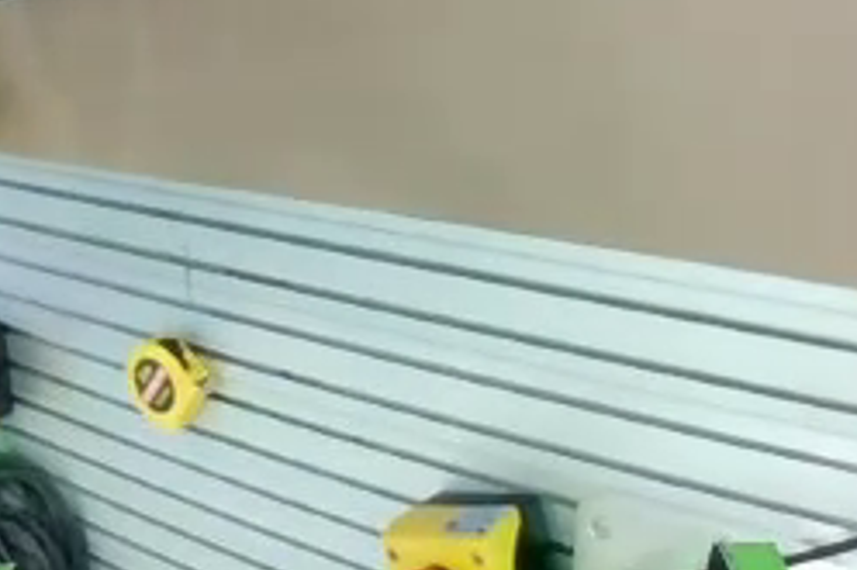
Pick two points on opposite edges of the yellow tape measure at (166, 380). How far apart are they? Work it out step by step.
Real size ≈ 6.2 cm
Edge pixels: (136, 350), (200, 414)
Apparent size = √((200 - 136)² + (414 - 350)²) = 91 px
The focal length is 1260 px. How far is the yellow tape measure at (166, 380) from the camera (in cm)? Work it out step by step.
Distance = focal length · real size / apparent size = 1260 · 6.2 / 91 = 85.8 cm
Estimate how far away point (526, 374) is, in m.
0.660
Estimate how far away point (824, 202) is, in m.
0.401
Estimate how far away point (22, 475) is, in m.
0.980
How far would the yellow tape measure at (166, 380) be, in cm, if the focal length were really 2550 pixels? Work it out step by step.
Distance = focal length · real size / apparent size = 2550 · 6.2 / 91 = 173.7 cm
